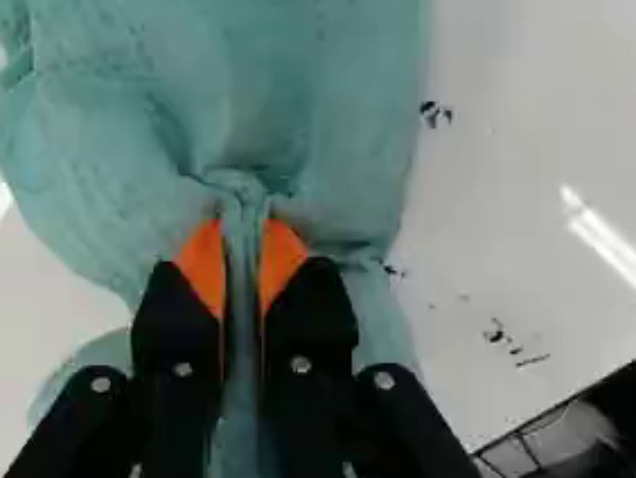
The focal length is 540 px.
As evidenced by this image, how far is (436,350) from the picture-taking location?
24.4 cm

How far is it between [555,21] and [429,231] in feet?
0.282

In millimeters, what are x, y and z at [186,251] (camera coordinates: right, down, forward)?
(-38, 4, 153)

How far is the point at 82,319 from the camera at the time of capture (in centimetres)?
28.4

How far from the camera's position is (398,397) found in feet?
0.423

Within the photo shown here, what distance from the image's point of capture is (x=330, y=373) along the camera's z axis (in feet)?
0.449

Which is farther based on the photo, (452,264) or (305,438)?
(452,264)

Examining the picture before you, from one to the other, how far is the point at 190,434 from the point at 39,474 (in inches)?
1.17

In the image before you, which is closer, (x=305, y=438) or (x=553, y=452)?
(x=305, y=438)

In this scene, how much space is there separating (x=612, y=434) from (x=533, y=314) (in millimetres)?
516

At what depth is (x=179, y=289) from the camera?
0.457 feet

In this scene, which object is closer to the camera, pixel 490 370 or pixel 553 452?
pixel 490 370

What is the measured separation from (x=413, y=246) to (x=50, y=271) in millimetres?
185

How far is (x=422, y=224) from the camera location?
220 mm

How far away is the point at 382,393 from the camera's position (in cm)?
13.0

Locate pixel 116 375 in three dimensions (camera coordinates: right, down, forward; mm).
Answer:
(-48, 32, 129)

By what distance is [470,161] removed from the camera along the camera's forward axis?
0.205m
